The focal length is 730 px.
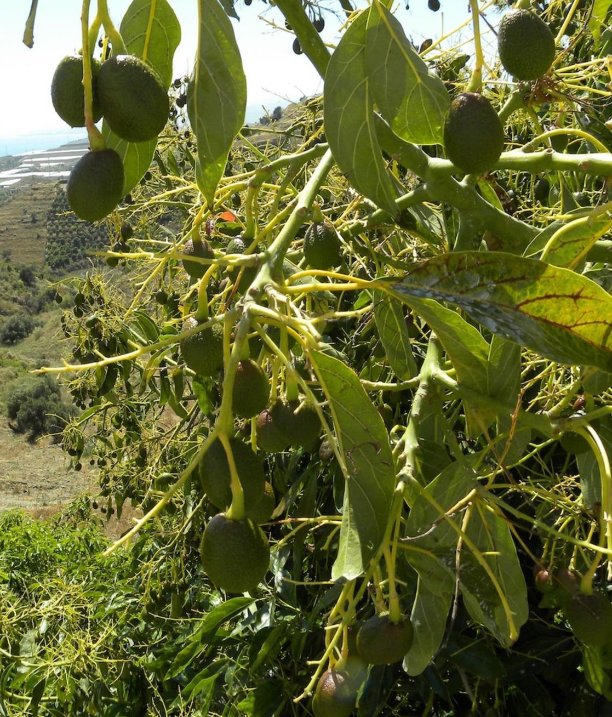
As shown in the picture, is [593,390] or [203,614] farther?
[203,614]

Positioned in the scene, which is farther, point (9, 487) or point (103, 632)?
point (9, 487)

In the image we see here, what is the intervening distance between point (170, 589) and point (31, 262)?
75.3 feet

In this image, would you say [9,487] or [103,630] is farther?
[9,487]

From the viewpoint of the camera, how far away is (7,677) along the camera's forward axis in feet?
7.44

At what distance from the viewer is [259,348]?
2.83 ft

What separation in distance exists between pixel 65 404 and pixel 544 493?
15.9 m

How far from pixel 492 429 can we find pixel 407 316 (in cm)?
34

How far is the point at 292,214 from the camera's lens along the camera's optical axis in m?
0.70

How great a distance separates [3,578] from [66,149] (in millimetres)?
36929

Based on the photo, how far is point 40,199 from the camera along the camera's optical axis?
91.5 ft

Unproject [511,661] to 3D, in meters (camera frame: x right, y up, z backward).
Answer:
(0.47, -0.69, -1.67)

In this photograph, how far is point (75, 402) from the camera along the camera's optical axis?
123 inches

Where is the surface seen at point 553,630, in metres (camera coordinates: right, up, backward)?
(0.58, -0.64, -1.73)

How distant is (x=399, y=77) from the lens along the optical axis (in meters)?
0.74

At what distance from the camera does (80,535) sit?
485 cm

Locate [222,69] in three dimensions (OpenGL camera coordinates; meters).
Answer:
(-0.08, 0.26, -0.67)

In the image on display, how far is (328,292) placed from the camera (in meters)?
1.08

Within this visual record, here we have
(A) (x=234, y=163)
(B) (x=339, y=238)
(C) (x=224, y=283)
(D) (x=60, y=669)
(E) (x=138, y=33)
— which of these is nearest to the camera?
(E) (x=138, y=33)

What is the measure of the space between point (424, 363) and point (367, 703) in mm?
886

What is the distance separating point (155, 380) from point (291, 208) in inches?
90.2

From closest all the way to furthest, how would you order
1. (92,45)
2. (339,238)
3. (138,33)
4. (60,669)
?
(92,45) → (138,33) → (339,238) → (60,669)

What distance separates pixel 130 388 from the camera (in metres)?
2.64
